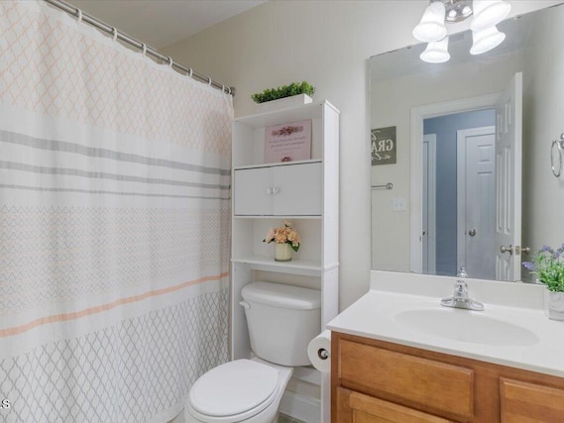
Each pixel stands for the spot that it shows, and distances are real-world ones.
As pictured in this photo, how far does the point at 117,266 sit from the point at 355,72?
1.50m

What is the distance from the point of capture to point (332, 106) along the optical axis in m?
1.54

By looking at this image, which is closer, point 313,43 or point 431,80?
point 431,80

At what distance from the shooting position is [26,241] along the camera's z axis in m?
1.12

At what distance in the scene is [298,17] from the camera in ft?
5.74

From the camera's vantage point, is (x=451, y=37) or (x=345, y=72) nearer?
(x=451, y=37)

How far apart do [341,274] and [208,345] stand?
0.93 meters

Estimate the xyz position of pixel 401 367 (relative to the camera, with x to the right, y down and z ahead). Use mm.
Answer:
(368, 477, 915)

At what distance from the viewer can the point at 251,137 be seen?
1899 millimetres

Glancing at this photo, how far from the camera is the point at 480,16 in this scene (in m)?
1.15

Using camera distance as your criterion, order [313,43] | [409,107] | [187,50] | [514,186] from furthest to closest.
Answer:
[187,50], [313,43], [409,107], [514,186]

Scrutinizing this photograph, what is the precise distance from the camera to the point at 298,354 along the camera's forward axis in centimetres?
153

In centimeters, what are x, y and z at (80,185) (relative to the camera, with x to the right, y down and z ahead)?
(-82, -11, 127)

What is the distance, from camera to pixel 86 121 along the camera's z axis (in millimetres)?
1292

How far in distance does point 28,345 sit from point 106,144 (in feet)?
2.70

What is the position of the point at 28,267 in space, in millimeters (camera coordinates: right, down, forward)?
(-909, 203, 1124)

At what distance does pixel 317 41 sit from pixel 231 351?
1.87 meters

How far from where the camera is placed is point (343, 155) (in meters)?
1.60

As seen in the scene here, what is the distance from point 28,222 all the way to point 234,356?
120 centimetres

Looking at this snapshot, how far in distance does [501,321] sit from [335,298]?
0.73 m

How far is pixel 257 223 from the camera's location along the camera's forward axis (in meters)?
1.93

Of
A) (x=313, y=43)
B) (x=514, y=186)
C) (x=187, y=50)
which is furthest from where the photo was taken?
(x=187, y=50)

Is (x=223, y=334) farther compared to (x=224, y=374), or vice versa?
(x=223, y=334)
